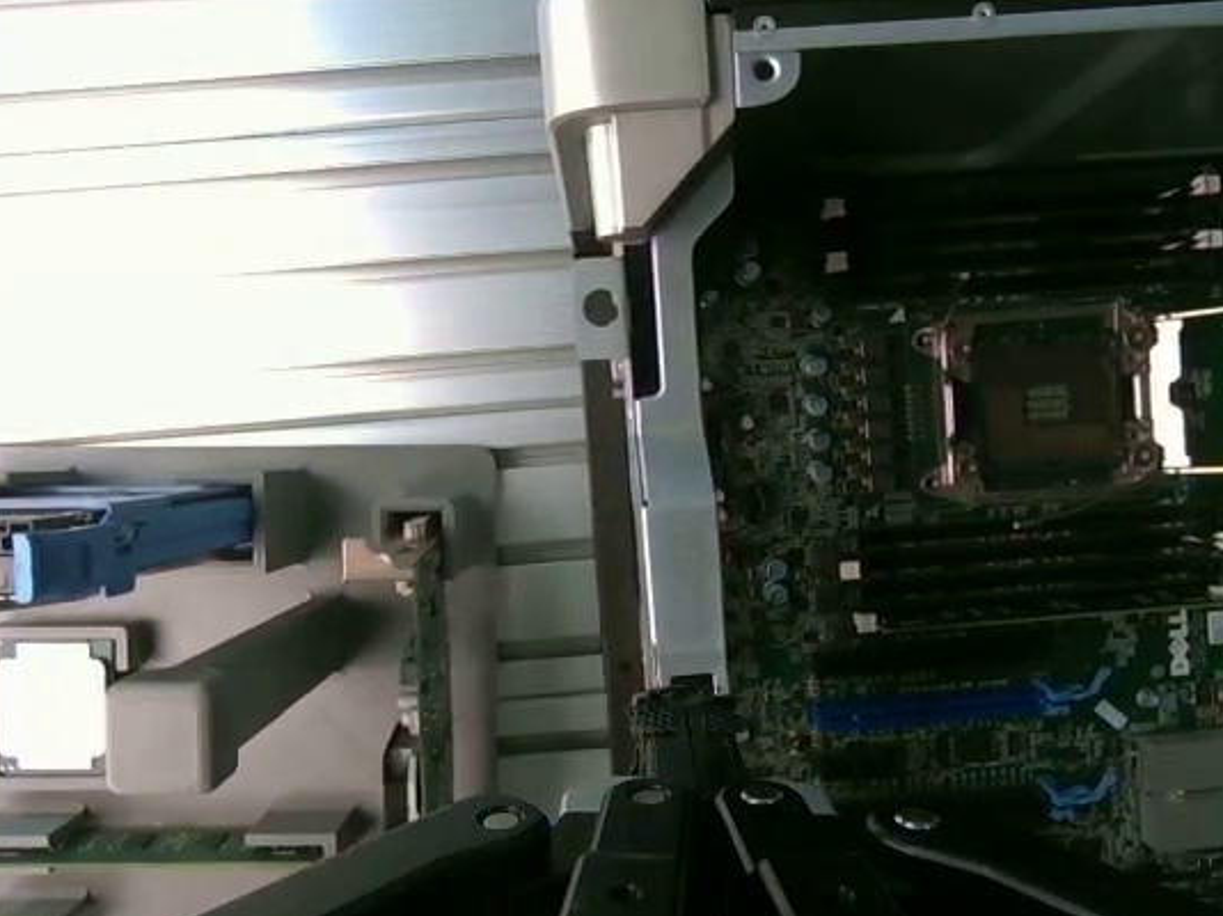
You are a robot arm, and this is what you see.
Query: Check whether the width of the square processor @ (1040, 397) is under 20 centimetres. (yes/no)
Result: yes
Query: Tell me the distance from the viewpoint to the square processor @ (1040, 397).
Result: I'd say 35.1 centimetres.
